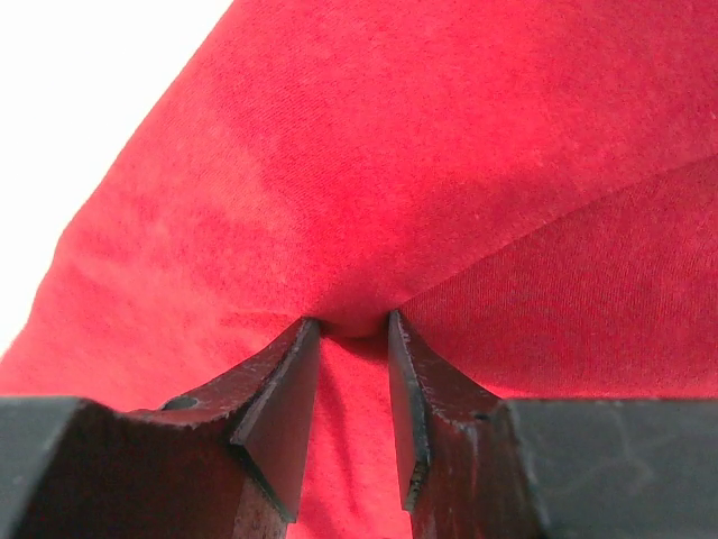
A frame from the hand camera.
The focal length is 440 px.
farther from camera: the surface at (615, 350) or the surface at (267, 43)?
the surface at (615, 350)
farther from camera: the surface at (180, 39) or the surface at (157, 346)?
the surface at (157, 346)
farther from camera: the surface at (462, 37) or the surface at (467, 298)?
the surface at (467, 298)
I'd like the distance from the camera to the surface at (351, 60). Roughly is fine. Spell it out.
twelve centimetres
Roughly how far is the surface at (267, 43) from the surface at (462, 37) in the actual scene? Roughly is fine. Spell it out.
five centimetres
